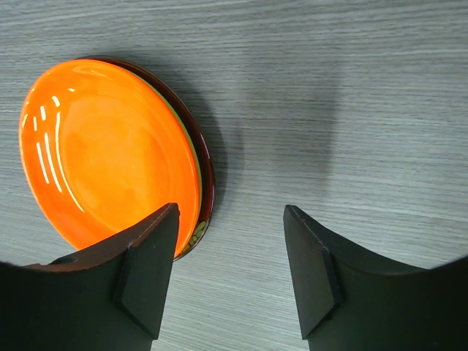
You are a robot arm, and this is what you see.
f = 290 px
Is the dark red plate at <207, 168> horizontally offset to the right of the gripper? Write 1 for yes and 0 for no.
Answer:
0
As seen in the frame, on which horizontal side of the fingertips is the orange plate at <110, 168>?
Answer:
Left.
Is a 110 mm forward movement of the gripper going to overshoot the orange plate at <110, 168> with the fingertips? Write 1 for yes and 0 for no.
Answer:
1
